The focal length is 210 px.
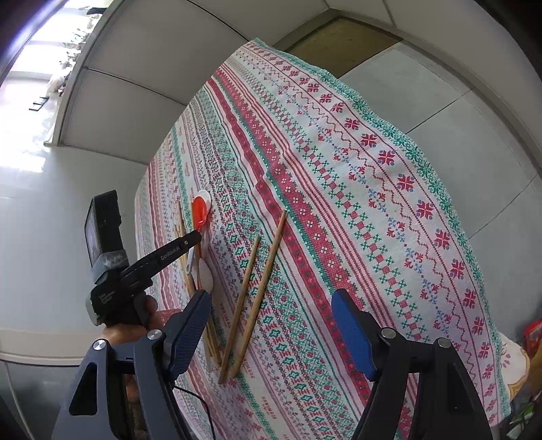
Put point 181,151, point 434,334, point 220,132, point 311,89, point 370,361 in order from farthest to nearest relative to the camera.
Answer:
point 181,151 > point 220,132 > point 311,89 > point 434,334 > point 370,361

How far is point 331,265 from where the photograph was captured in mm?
188

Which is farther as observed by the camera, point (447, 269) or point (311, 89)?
point (311, 89)

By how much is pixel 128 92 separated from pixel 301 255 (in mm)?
949

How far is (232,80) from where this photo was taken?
1.049 ft

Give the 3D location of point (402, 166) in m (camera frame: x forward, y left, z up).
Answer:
(0.149, -0.114, 0.063)

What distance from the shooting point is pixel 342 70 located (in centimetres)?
51.6

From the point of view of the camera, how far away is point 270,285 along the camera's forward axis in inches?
8.98

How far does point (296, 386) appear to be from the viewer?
0.196m

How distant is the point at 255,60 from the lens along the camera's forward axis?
287 millimetres

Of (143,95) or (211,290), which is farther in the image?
(143,95)

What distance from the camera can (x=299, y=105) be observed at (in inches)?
8.84

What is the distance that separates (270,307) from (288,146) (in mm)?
187

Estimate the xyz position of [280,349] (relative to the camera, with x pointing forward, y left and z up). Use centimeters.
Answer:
(21.4, -1.0, -12.6)

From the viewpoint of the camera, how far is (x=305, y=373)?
0.622 ft

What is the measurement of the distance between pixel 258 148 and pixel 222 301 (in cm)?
21.5

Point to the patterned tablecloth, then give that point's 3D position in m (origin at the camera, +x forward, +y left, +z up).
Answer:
(339, 203), at (0.187, -0.063, 0.032)

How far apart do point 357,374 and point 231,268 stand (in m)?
0.196
